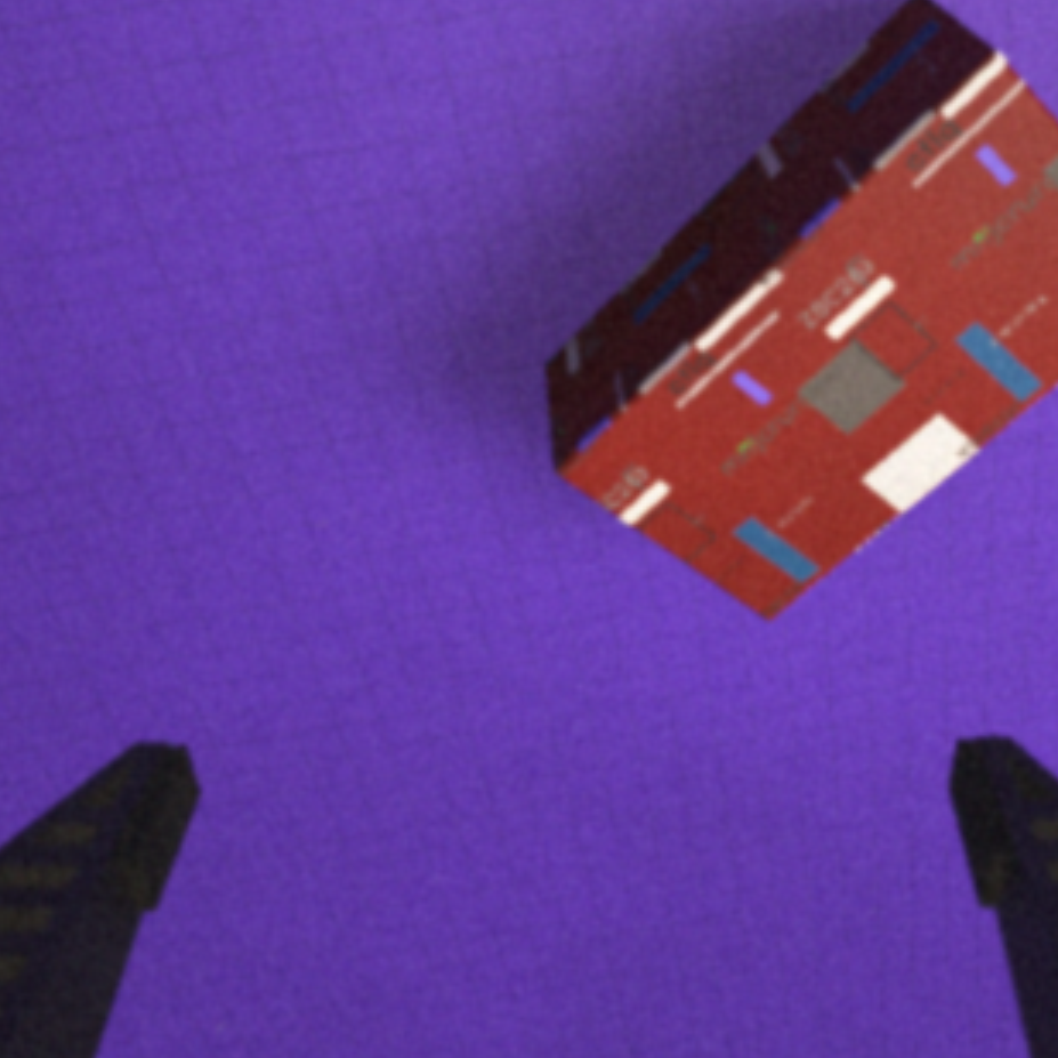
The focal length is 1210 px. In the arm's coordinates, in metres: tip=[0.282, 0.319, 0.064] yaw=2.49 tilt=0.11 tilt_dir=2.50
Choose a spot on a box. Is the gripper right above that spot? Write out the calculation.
Box: pixel (850, 316)
Spot straight below the gripper: (534, 274)
Gap right in the picture ≈ 0.054 m
Gap up in the picture ≈ 0.008 m (measured in the arm's xy plane; from this camera angle, the point appears below the landing spot)
Picture right, in the arm's axes = (cos(yaw), sin(yaw)) = (cos(2.49), sin(2.49)) = (-0.795, 0.606)
Picture up, in the arm's axes = (-sin(yaw), cos(yaw)) = (-0.606, -0.795)
Move = gap right * picture right + gap up * picture up = 0.054 * (-0.795, 0.606) + 0.008 * (-0.606, -0.795) = (-0.048, 0.026) m
New position = tip + move = (0.282, 0.319) + (-0.048, 0.026) = (0.234, 0.345) m
Length of the move = sqrt((-0.048)^2 + 0.026^2) = 0.055 m
Lined up (within 0.02 m)? 0.055 >= 0.02, so no
